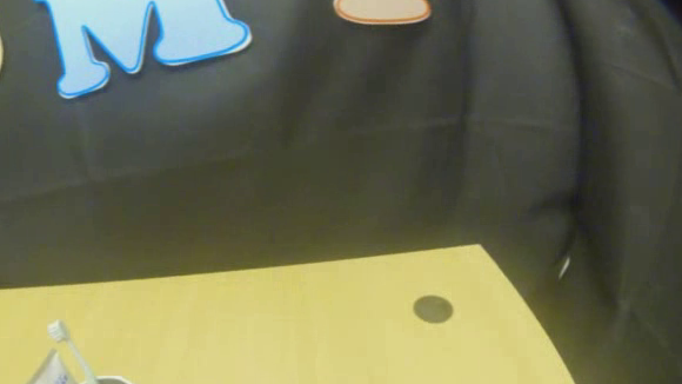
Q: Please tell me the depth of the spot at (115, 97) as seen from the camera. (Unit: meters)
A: Its depth is about 0.542 meters.
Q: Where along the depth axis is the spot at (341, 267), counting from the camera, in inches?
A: I'd estimate 23.5 inches.
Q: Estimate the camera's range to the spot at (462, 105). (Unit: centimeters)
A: I'd estimate 61.6 centimeters.
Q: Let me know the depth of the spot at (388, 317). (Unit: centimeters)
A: Roughly 48.0 centimeters from the viewpoint.
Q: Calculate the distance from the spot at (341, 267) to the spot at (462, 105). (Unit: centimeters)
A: They're about 36.6 centimeters apart.
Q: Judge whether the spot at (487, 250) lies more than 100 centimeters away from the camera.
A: No.
